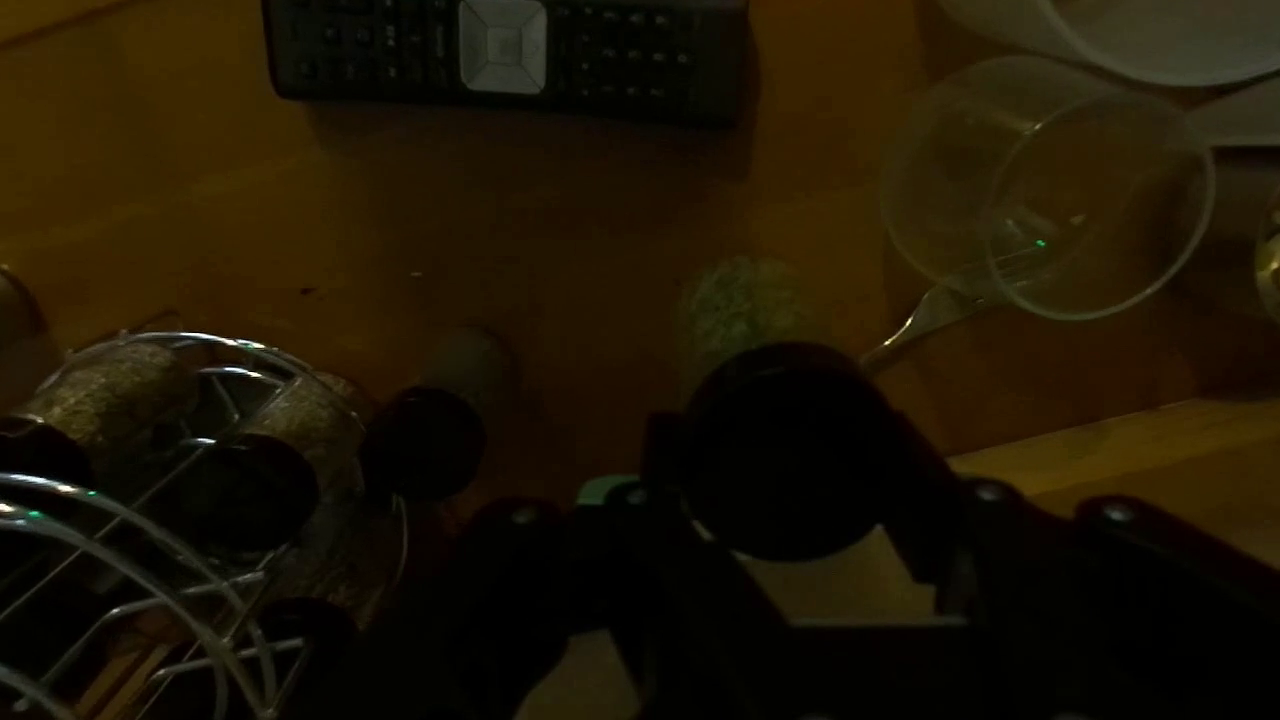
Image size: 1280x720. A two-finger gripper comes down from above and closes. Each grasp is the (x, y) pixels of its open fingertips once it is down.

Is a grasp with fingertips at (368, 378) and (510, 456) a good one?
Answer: Yes

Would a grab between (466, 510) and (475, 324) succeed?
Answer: Yes

